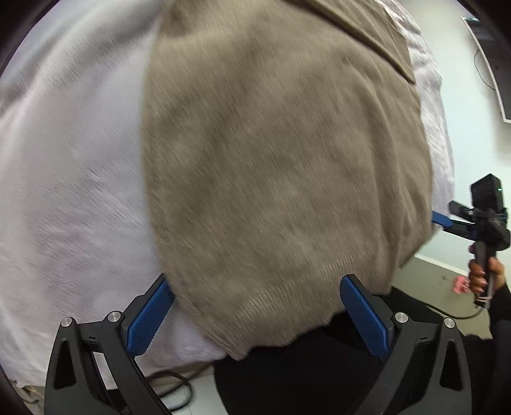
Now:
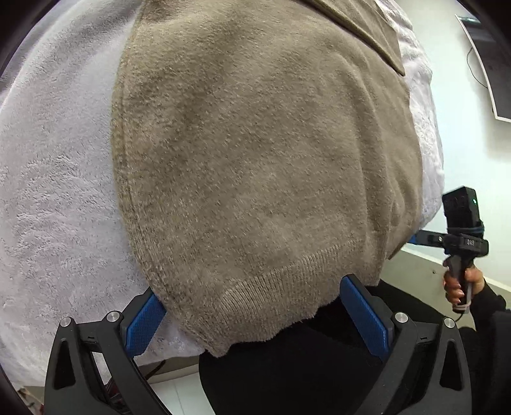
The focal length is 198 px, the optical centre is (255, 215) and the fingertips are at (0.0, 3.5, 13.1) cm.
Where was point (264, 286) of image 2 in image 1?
[285, 295]
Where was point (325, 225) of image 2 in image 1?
[342, 238]
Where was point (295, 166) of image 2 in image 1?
[315, 183]
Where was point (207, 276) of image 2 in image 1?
[231, 287]
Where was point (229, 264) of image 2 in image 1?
[253, 275]
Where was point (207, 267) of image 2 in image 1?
[231, 278]
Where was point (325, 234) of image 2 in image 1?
[341, 247]
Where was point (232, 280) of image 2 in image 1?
[255, 290]
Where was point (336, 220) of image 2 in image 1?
[351, 233]
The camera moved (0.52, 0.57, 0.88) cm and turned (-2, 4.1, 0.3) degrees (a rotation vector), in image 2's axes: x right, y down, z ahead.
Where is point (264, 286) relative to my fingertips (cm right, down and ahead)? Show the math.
Match in image 1: (285, 295)
Lens distortion: small
With the camera's turn undone = (285, 295) rotated by (2, -4.1, -0.3) degrees = (271, 286)
Shift in x = 271 - 264 = 7 px, too small to triangulate
Depth ≈ 12.4 cm
Right of the camera ≈ 0.6 cm
Down from the camera ≈ 4.6 cm
From the fingertips = (right, down, depth) - fingertips = (0.6, 4.6, 12.4) - (0.0, 3.5, 13.1) = (0.6, 1.1, -0.7) cm
Between the fingers? yes
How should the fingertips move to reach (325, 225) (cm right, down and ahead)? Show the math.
Match in image 1: (342, 238)
Lens distortion: small
With the camera's turn undone = (342, 238) rotated by (2, -4.1, -0.3) degrees = (325, 230)
Shift in y = 230 - 225 = 5 px, too small to triangulate
Depth ≈ 13.8 cm
Right of the camera ≈ 5.2 cm
Down from the camera ≈ 0.7 cm
From the fingertips = (right, down, depth) - fingertips = (5.2, 0.7, 13.8) - (0.0, 3.5, 13.1) = (5.2, -2.8, 0.7) cm
Between the fingers? no
